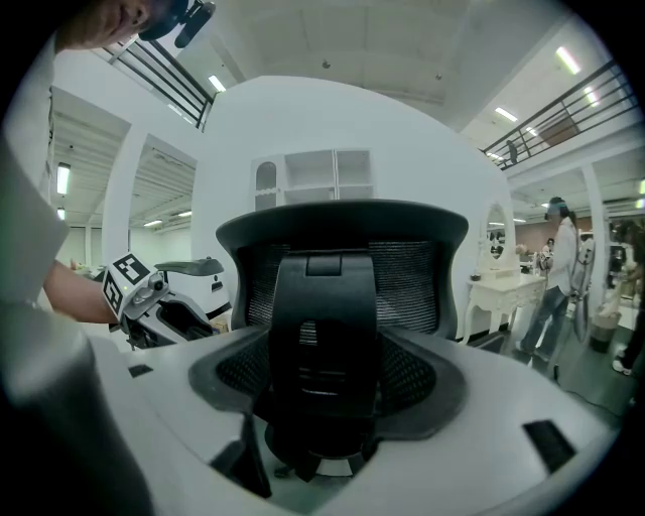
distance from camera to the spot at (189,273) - 91 cm
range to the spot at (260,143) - 129 cm
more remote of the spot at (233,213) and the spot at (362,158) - The spot at (233,213)
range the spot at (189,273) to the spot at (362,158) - 165 cm
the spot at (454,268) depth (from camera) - 124 cm
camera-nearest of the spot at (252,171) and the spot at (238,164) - The spot at (252,171)
